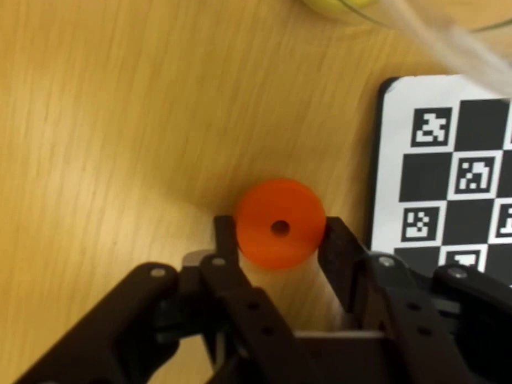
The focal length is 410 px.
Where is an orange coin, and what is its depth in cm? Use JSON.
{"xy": [281, 201], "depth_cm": 15.4}
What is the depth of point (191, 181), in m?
0.169
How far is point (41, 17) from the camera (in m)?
0.147
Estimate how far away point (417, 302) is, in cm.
9.9
